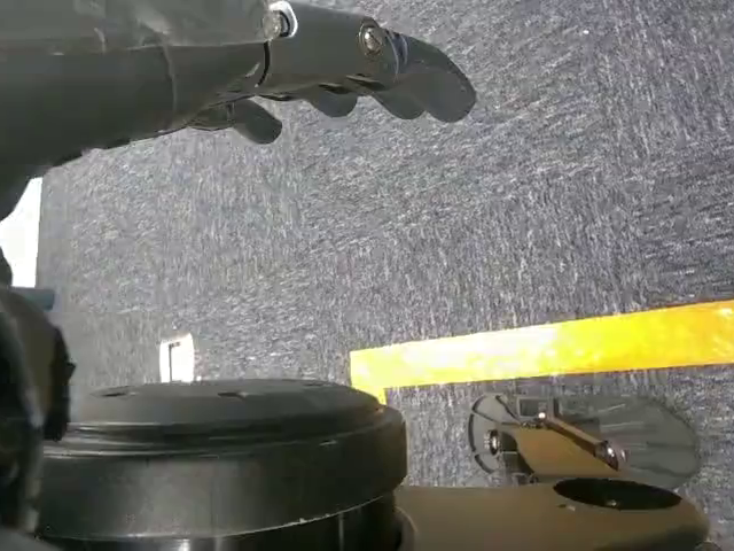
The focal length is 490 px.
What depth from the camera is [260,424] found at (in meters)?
0.107

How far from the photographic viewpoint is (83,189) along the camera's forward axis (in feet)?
3.890

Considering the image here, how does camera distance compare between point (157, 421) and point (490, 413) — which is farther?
point (490, 413)

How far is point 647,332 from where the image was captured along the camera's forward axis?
0.494 meters

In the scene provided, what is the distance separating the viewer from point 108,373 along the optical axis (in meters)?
1.019

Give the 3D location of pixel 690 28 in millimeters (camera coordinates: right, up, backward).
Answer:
(330, 252, -505)

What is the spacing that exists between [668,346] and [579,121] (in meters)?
0.258

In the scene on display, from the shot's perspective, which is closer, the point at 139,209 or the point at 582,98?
the point at 582,98

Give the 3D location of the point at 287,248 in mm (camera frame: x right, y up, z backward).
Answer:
(-126, 42, -772)

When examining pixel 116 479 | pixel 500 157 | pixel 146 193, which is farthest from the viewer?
pixel 146 193

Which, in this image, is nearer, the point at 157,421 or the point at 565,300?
the point at 157,421

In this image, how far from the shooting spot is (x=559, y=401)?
52.6 cm

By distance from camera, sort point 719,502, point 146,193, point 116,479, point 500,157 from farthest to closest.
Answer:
1. point 146,193
2. point 500,157
3. point 719,502
4. point 116,479

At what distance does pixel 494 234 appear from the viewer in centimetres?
59.3

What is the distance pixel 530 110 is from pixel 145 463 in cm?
59.1

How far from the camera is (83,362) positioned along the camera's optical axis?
3.540 feet

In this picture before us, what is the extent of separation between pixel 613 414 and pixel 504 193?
270 mm

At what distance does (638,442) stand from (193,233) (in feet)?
2.504

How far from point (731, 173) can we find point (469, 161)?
0.878 feet

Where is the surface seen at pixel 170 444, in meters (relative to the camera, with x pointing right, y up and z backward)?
(-0.041, -0.035, -0.100)

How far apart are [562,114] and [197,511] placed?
22.89 inches

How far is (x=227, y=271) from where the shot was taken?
84.4 cm

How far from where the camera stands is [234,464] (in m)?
0.098
